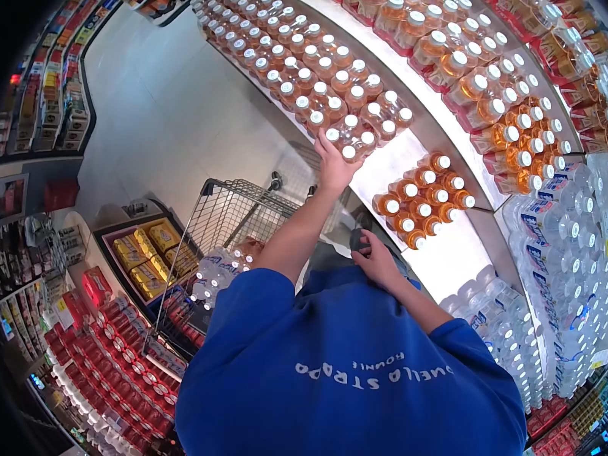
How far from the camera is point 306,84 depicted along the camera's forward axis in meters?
0.529

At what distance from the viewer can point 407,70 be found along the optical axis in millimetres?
404

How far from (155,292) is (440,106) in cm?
142.8

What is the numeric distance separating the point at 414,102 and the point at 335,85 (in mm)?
206

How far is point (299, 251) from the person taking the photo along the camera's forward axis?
42.9cm

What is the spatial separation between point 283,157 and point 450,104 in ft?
3.825

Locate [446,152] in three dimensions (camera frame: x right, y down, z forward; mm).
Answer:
(353, -198, 489)

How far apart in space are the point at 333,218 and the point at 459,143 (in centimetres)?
106.3

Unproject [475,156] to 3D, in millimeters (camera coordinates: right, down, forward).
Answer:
(384, -172, 412)

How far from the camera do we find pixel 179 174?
5.160ft

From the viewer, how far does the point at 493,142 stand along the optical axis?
0.330m

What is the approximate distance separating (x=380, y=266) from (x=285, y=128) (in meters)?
1.217

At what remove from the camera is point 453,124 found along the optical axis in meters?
0.411

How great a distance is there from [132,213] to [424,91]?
1.789 m

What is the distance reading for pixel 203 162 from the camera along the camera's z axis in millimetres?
1550

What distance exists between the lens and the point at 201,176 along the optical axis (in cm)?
158.1

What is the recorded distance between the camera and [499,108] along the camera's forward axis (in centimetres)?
27.3

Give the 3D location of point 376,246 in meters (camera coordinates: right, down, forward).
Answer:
(0.166, 0.041, 0.516)
